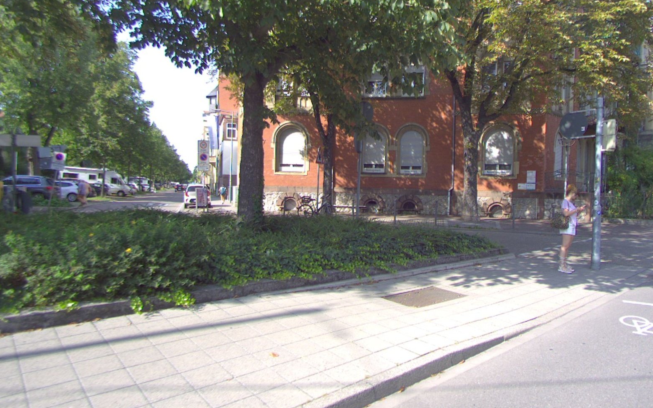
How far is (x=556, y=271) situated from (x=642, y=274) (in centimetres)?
179

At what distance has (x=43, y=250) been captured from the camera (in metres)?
4.51

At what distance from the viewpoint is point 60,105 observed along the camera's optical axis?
40684mm

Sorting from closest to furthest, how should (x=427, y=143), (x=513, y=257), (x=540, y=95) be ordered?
(x=513, y=257), (x=540, y=95), (x=427, y=143)

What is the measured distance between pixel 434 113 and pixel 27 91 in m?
32.4

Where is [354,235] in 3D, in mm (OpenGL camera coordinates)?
(501, -526, -7379)

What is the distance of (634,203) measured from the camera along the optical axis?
68.4 ft

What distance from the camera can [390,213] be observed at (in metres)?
21.6

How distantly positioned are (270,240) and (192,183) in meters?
21.5

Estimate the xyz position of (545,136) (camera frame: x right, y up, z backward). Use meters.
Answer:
(10.69, 3.16, -19.72)

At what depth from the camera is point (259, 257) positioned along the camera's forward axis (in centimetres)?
588

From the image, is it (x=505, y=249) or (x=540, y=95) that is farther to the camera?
(x=540, y=95)

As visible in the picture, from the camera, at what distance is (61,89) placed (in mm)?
37046

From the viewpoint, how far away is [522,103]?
59.7ft

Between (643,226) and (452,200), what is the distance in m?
8.26

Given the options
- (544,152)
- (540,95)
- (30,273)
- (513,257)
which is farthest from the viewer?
(544,152)

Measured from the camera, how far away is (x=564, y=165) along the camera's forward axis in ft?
71.2

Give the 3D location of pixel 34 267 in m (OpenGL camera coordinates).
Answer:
(-2.82, -0.59, -4.22)

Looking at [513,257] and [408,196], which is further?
[408,196]

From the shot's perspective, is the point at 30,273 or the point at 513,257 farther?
the point at 513,257

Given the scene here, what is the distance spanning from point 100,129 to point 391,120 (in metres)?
28.6

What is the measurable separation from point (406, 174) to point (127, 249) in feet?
61.4

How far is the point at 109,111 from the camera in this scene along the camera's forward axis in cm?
3515
